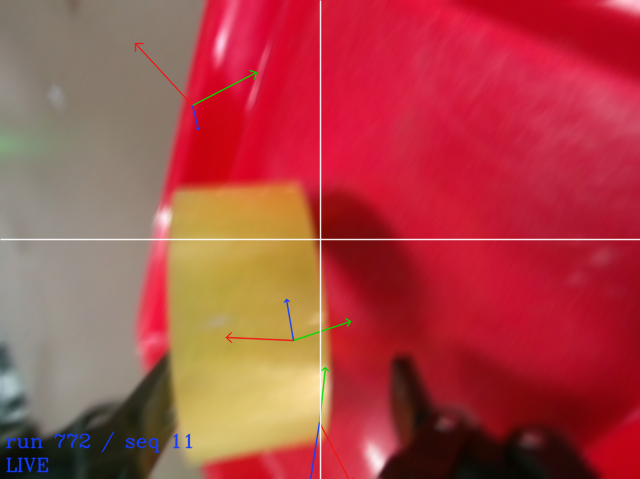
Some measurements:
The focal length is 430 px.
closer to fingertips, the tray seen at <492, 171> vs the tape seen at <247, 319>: tape
